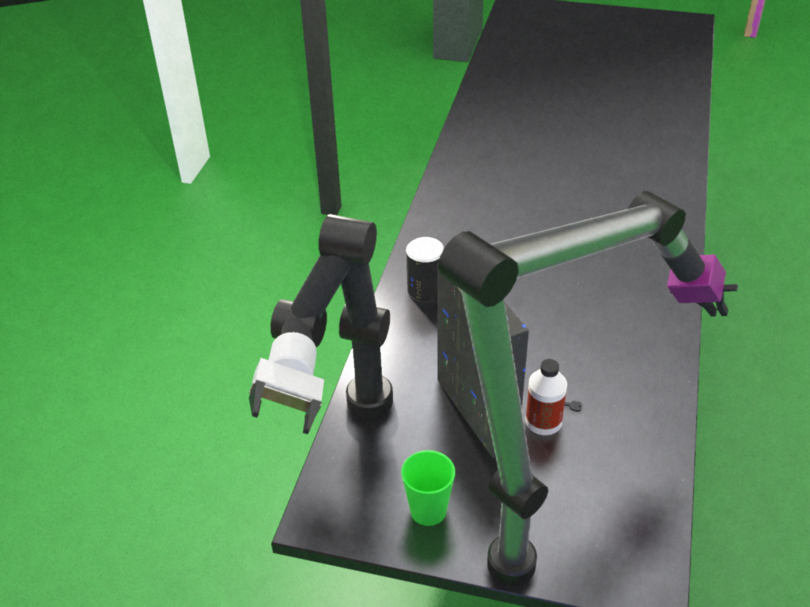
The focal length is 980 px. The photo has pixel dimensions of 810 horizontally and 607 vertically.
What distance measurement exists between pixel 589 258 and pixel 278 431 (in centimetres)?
96.5

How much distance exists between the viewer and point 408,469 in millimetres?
1520

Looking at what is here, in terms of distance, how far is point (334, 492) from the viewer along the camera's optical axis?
1.591 meters

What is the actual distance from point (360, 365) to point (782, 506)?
48.76 inches

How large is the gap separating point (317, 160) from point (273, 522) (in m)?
1.218

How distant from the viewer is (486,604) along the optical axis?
214.0 centimetres

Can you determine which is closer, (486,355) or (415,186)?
(486,355)

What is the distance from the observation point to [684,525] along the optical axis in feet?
5.019

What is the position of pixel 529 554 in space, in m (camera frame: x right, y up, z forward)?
(0.186, -0.375, 1.457)

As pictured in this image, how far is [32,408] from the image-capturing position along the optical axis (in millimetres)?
2593

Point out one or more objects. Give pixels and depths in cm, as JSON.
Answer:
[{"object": "can", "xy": [423, 268], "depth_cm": 186.3}, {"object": "cup", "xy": [428, 478], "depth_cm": 155.4}]

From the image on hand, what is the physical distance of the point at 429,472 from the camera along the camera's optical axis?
154.6 centimetres

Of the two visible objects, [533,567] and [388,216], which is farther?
[388,216]

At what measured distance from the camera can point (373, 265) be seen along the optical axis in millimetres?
2997

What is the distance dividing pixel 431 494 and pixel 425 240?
59.2 cm

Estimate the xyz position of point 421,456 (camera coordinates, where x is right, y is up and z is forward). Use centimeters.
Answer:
(2.5, -23.9, 152.4)

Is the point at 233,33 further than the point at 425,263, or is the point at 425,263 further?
the point at 233,33

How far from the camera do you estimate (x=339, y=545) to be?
1.516 meters
